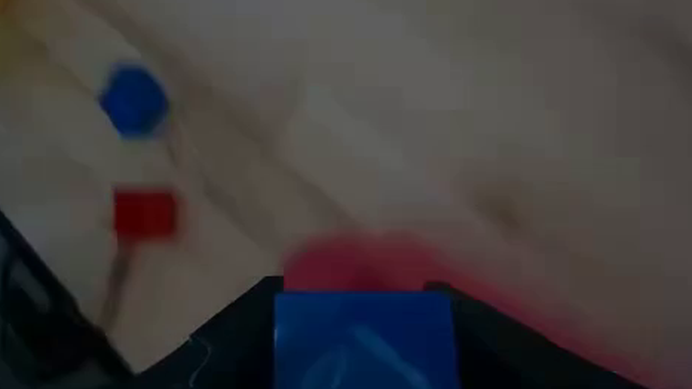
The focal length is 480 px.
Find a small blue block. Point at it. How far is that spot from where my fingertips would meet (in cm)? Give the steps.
Where the fingertips would meet: pixel (359, 295), depth: about 10.9 cm
Small blue block: pixel (134, 101), depth: about 28.7 cm
Ahead = object depth - fingertip depth = 28.7 - 10.9 = 17.8 cm
Right of the fingertips: about -11.7 cm
Down from the fingertips: about -8.5 cm
Distance = sqrt(ahead^2 + right^2 + down^2) = sqrt(17.8^2 + (-11.7)^2 + (-8.5)^2) = 22.9 cm
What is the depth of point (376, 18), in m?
0.23
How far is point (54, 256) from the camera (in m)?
0.38
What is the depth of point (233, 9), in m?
0.27
